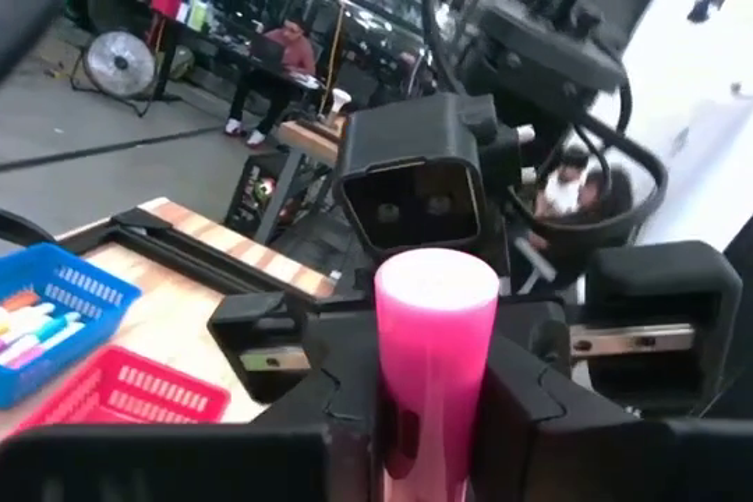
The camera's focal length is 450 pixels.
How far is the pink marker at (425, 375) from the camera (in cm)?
7.1
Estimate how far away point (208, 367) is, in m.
0.486
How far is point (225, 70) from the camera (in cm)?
447.7
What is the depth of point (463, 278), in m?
0.073
